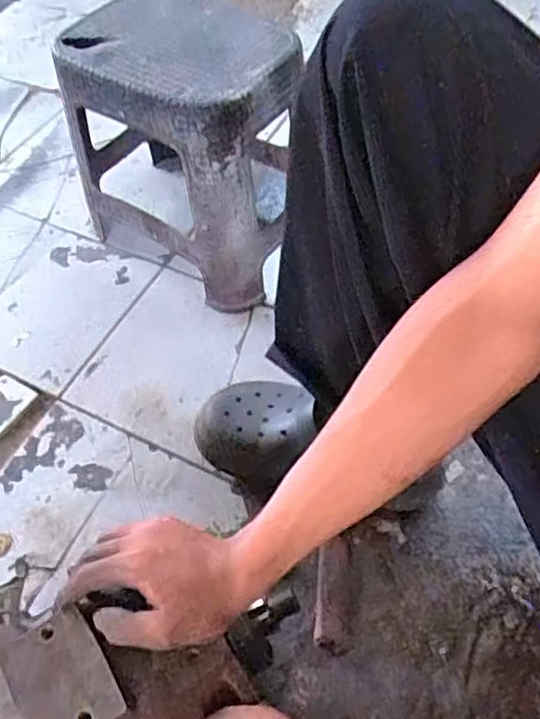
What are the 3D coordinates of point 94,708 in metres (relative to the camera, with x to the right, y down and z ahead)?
(-0.116, 0.230, 0.438)

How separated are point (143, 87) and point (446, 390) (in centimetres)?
50.7

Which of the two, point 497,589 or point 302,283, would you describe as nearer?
point 302,283

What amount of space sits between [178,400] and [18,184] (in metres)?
0.530

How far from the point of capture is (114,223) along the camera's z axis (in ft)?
3.166

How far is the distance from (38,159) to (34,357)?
44.0 cm

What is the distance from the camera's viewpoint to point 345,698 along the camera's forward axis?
628mm

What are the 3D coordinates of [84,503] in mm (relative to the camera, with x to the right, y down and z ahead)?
(-212, 164, 752)

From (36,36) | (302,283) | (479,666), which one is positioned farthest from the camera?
(36,36)

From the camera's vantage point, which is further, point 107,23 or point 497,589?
point 107,23

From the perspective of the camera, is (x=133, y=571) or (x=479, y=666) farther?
(x=479, y=666)

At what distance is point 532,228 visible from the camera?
1.100 feet

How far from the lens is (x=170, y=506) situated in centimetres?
74.9

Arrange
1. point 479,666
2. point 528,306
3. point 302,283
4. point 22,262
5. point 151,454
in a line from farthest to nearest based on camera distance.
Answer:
point 22,262 > point 151,454 > point 479,666 > point 302,283 > point 528,306

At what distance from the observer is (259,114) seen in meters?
0.729

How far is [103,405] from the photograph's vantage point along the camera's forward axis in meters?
0.820

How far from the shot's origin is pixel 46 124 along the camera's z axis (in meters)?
1.175

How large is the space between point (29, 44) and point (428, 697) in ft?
4.547

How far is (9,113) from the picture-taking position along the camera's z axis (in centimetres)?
119.0

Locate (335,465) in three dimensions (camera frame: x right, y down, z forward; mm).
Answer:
(42, 68, 427)

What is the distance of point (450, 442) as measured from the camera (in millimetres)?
414

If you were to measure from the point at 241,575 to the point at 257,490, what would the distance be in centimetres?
28.4

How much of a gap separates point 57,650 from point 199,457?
334mm
